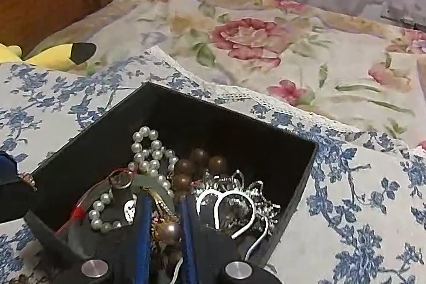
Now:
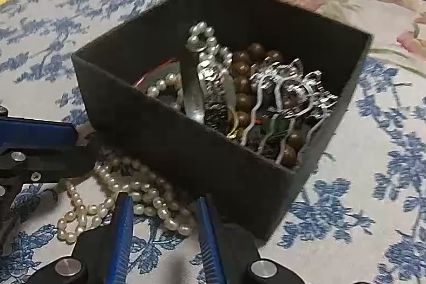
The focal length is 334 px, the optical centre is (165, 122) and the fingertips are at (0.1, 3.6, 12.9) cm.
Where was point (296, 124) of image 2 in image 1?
[237, 240]
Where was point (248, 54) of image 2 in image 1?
[190, 162]
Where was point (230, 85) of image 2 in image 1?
[170, 201]
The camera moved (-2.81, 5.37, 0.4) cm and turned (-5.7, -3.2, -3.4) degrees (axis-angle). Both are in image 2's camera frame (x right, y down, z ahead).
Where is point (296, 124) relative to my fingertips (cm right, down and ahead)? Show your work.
Match in image 1: (237, 240)
Lens distortion: too large to triangulate
Estimated depth: about 18.1 cm
Right of the camera: about 7.5 cm
Down from the camera: about 0.1 cm
From the fingertips = (right, down, depth) - fingertips = (7.5, 0.1, 18.1) - (0.1, 3.6, 12.9) = (7.4, -3.5, 5.2) cm
Would the fingertips close on that exact spot? no
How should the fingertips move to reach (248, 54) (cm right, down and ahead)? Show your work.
Match in image 1: (190, 162)
Lens distortion: small
With the camera's turn undone = (190, 162) rotated by (5.7, 3.2, 3.4) degrees = (207, 131)
Shift in y = 131 - 54 = 77 px
Pixels from centre = 131 - 122 = 9 px
Depth = (focal length * move down - pixels from centre * move ahead) / shift = (334 * 5.37 - 9 * 0.4) / 77 = (1793.58 - 3.6) / 77 = 1789.98 / 77 = 23.2 cm
Right of the camera: about 5.9 cm
Down from the camera: about -4.9 cm
From the fingertips = (right, down, depth) - fingertips = (5.9, -4.9, 23.2) - (0.1, 3.6, 12.9) = (5.8, -8.5, 10.3) cm
Would the fingertips close on that exact spot? no
